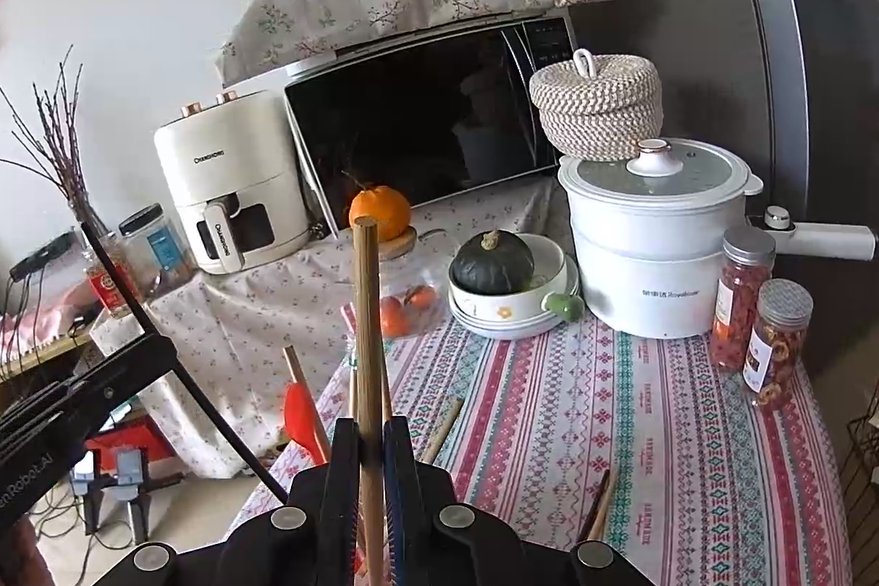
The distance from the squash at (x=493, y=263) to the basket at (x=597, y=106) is 221 millimeters.
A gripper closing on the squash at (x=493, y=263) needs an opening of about 101 millimeters.
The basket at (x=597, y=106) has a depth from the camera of 394 millimeters.
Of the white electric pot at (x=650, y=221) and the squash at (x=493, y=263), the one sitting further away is the squash.
